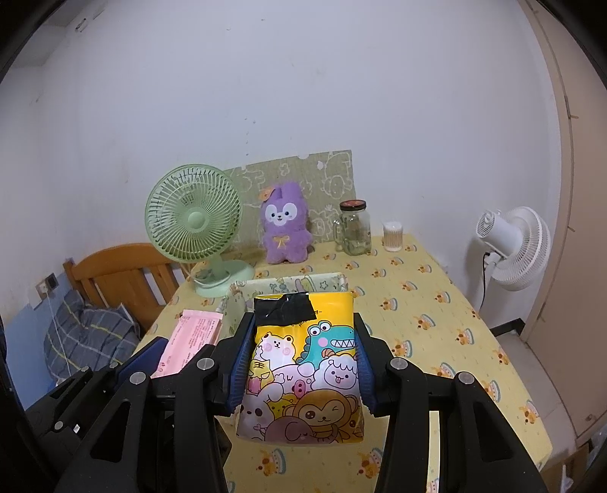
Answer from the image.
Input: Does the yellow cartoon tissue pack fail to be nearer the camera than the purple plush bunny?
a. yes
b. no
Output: b
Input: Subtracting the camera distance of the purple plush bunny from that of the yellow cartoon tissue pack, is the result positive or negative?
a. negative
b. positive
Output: a
